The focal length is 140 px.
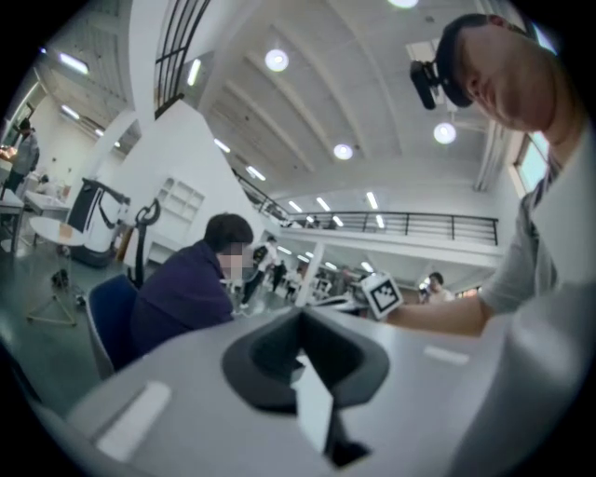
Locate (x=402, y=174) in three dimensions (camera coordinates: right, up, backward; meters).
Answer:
(3.539, 2.188, -3.916)

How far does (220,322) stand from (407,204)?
5.577 m

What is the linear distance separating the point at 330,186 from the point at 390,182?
8.148 feet

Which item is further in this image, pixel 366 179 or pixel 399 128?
pixel 366 179

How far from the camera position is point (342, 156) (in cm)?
374.4

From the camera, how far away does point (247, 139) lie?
578.5 cm

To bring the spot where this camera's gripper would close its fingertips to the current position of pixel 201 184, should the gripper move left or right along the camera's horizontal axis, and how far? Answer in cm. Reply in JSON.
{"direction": "left", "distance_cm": 224.9}

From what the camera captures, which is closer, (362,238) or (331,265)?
(362,238)

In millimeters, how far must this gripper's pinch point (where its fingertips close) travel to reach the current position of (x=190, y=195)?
3539

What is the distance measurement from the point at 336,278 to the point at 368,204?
5.005m

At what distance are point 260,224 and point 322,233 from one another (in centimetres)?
217.7

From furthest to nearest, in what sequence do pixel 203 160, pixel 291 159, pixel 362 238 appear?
pixel 291 159 → pixel 362 238 → pixel 203 160

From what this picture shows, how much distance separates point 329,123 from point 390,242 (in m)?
4.639

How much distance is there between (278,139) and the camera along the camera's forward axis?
5.443 m

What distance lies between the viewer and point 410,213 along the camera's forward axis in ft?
10.763

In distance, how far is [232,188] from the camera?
3278mm

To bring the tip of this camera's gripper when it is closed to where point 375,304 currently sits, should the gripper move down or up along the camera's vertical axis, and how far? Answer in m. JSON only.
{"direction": "down", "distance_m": 0.070}

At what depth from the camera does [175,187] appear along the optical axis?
2256mm

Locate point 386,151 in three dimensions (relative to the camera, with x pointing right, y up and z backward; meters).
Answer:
(3.311, 3.306, -4.294)

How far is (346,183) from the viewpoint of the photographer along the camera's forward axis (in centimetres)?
530.7

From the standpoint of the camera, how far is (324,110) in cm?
380.1

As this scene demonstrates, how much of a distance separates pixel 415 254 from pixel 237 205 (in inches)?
184.88

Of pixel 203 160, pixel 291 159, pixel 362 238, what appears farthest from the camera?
pixel 291 159

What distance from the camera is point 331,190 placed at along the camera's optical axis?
5695 mm

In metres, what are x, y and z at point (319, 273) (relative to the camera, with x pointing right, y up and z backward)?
(0.699, -1.228, -4.733)

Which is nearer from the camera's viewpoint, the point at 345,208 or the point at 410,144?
the point at 410,144

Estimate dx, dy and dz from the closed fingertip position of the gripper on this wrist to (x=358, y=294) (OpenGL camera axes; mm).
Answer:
(120, -71, -171)
